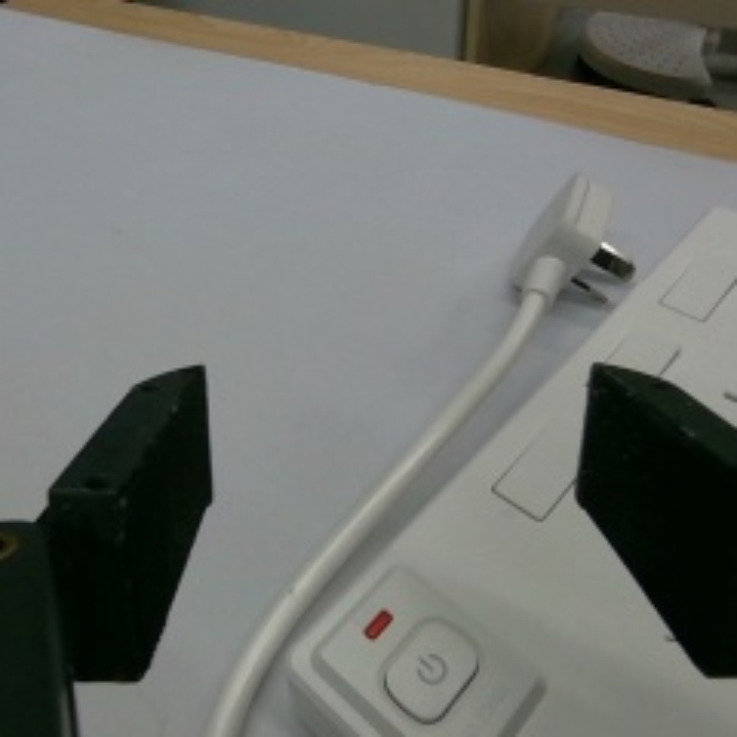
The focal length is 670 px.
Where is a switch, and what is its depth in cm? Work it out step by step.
Location: (431, 674)
Edges: (402, 649), (461, 693)
Apparent size = sqrt((461 - 402)**2 + (693 - 649)**2) = 74 px
Real size ~ 1.3 cm
Depth = focal length * real size / apparent size = 670 * 1.3 / 74 = 11.8 cm
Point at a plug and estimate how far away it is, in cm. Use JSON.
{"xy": [575, 225], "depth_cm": 21.3}
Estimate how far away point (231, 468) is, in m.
0.197
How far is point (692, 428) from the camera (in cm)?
7.8
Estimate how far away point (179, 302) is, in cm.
25.0
